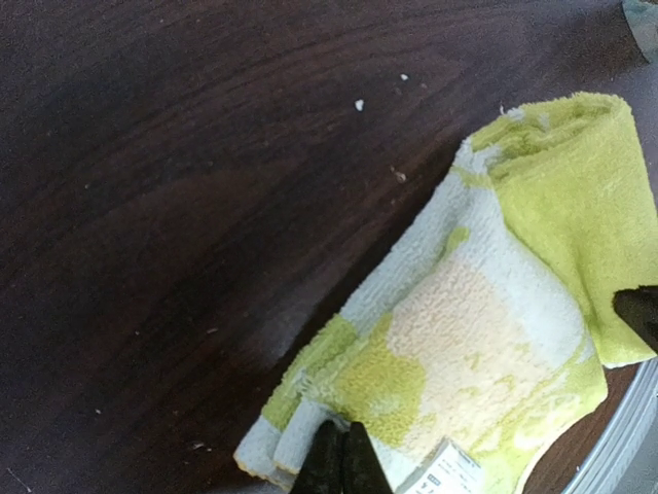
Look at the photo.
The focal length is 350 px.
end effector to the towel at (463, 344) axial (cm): 1.2
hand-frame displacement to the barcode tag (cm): 3.9 to the right; 2.5 down; 0.2 back
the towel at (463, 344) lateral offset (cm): 3.5 to the right
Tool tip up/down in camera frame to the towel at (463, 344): up
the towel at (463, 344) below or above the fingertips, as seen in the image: above
